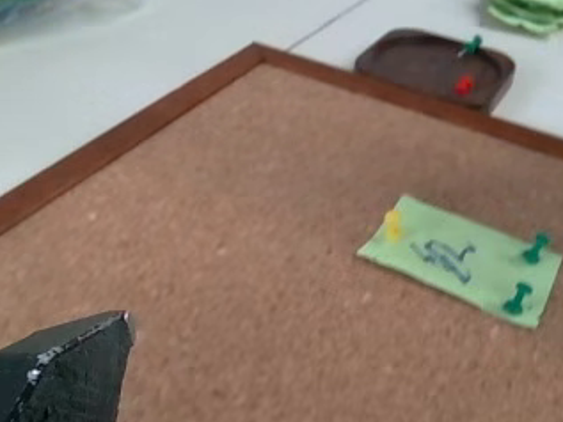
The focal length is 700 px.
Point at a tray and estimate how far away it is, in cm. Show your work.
Position in the image: (434, 68)
Endpoints: (372, 46), (508, 86)
Apparent size = √((508 − 372)² + (86 − 46)²) = 142 px
True size ≈ 8.8 cm
Distance = focal length × true size ÷ apparent size = 700 × 8.8 ÷ 142 = 43.4 cm
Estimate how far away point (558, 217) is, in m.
0.32
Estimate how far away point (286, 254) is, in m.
0.29
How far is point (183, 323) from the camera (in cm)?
25.3
